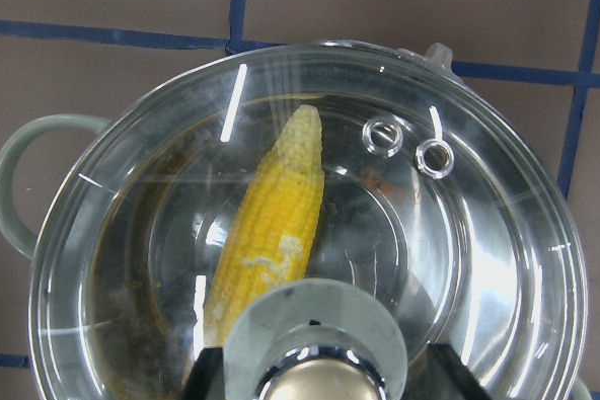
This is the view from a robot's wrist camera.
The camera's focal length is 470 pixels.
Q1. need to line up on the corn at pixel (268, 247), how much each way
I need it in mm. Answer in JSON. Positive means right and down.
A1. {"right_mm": -23, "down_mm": -23}

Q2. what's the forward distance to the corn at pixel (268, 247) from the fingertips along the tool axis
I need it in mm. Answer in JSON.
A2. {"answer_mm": 81}

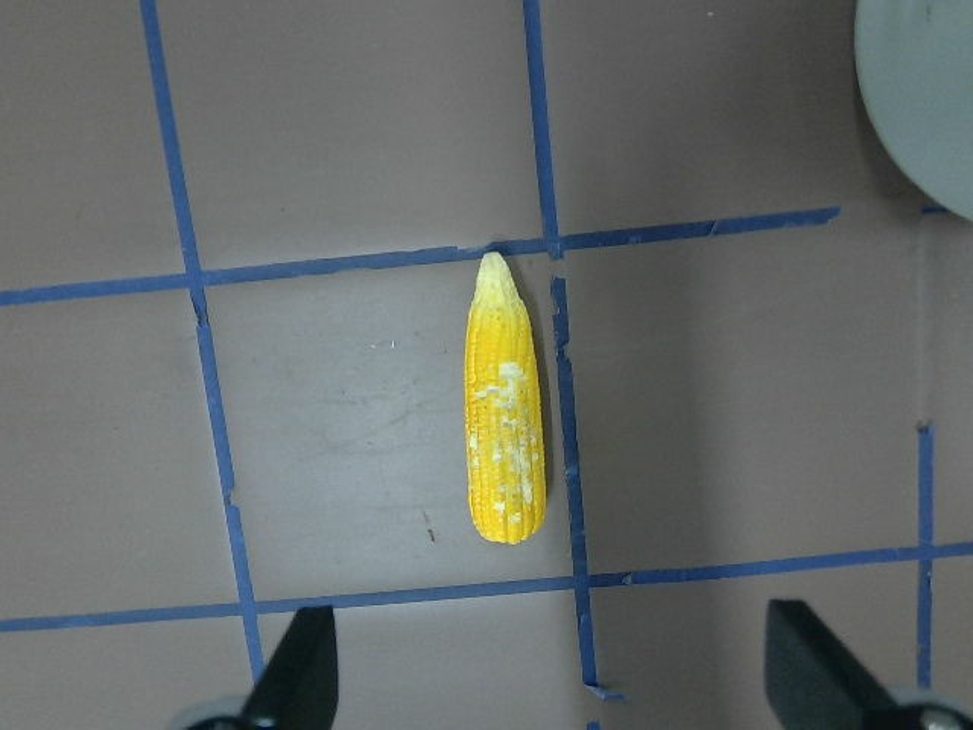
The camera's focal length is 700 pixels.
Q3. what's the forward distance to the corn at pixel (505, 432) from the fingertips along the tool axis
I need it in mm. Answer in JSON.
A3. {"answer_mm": 262}

